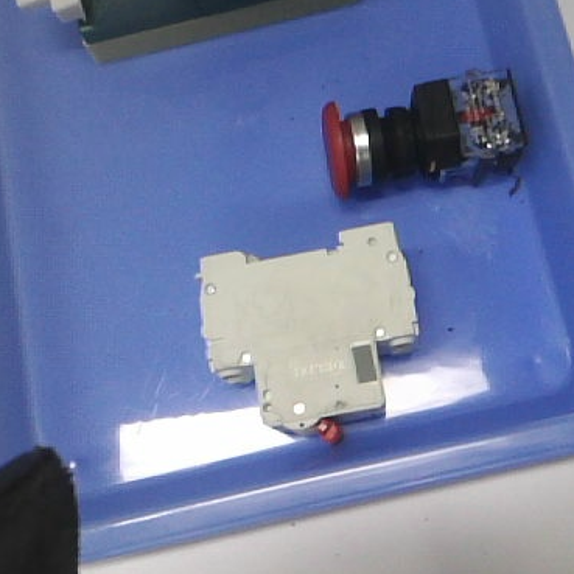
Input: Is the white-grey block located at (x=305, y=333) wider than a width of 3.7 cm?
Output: Yes
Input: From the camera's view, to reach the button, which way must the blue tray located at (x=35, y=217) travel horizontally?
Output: Right
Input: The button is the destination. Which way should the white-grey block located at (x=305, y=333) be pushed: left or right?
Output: Right
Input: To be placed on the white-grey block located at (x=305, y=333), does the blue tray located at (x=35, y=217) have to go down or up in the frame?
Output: Down
